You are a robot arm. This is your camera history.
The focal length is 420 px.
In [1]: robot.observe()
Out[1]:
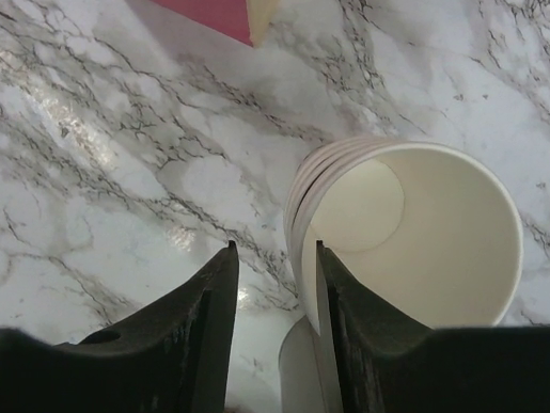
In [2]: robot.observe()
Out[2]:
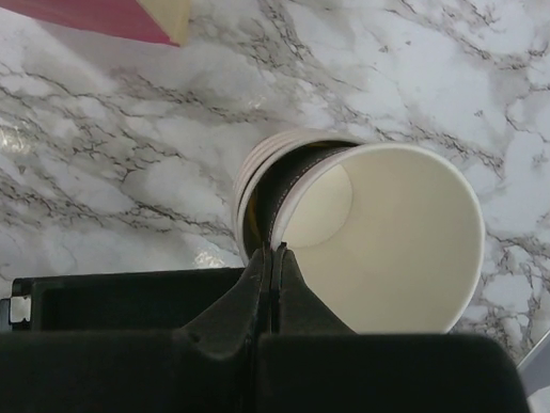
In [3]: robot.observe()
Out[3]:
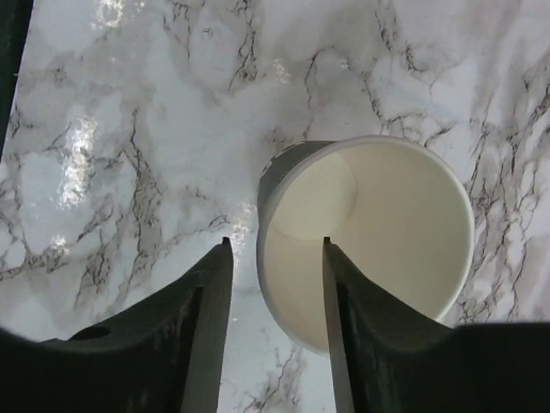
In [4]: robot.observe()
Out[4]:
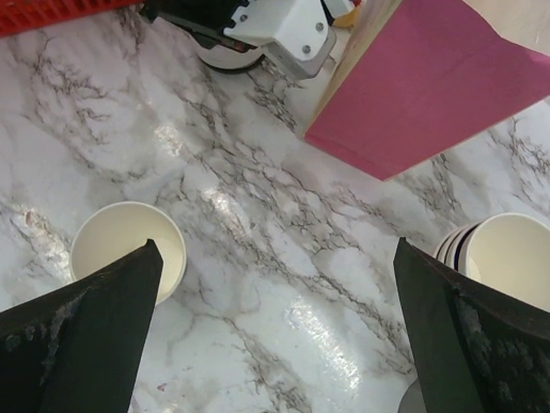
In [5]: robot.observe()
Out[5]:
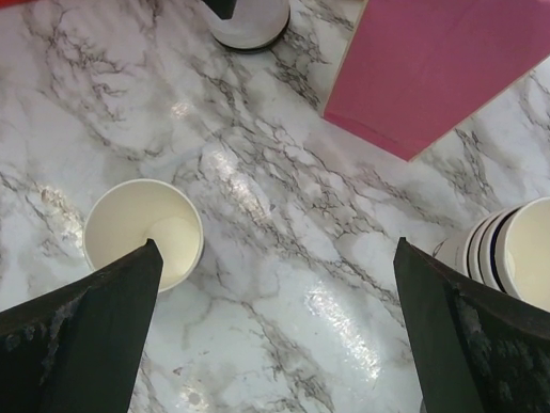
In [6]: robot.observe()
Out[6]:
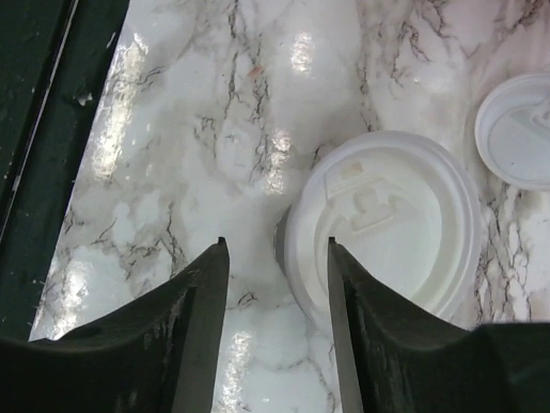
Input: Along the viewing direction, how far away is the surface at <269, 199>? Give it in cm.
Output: 28.8
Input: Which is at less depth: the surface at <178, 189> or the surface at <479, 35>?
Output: surface at <178, 189>
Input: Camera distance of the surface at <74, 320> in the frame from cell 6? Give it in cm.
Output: 26.2
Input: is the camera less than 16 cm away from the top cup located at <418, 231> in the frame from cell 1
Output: no
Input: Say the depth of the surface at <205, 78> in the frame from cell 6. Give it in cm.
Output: 28.6
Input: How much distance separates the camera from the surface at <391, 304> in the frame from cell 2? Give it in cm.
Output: 18.8
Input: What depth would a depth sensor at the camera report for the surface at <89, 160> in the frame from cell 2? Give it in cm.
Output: 33.2
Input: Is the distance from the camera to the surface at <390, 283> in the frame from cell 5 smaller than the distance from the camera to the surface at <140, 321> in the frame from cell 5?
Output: no
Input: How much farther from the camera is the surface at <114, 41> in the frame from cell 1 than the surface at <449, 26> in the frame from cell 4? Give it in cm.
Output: 7.7
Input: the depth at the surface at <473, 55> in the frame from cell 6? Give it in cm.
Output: 32.4
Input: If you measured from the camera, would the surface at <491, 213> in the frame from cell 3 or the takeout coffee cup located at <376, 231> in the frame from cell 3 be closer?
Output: takeout coffee cup located at <376, 231> in the frame from cell 3
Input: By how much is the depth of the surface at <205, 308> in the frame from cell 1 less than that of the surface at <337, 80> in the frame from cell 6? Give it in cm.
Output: 20.7
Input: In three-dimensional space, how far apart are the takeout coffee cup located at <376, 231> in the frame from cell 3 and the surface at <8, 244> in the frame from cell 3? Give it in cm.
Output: 20.9
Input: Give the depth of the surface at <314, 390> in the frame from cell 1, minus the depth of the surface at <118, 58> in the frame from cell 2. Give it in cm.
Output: -4.8
